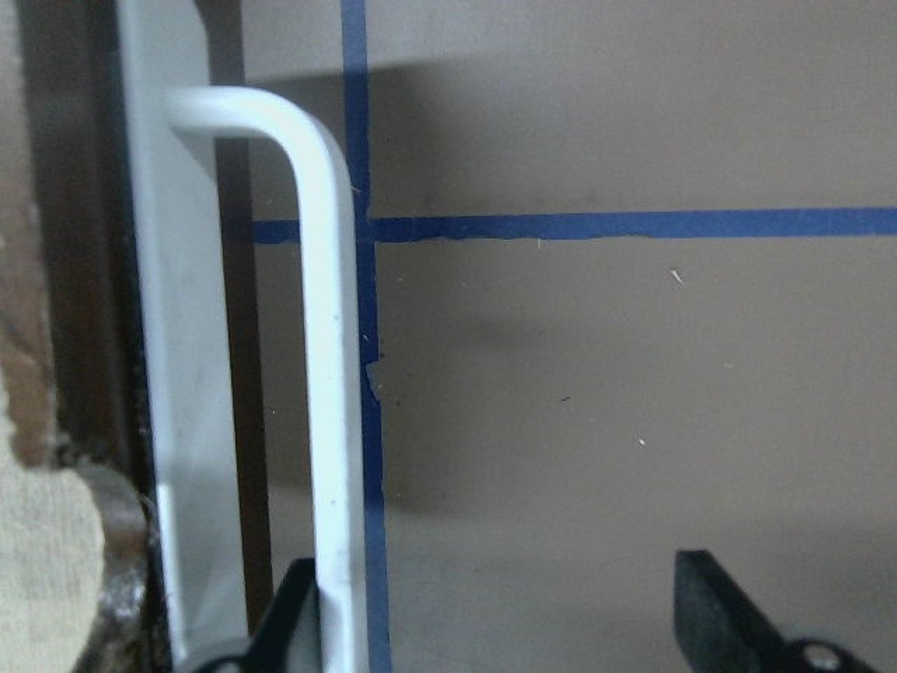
What lateral offset separates the handle from the gripper's fingertips?

2.3 in left

vertical offset, wrist-cam image, gripper line to the handle

4.1 in up

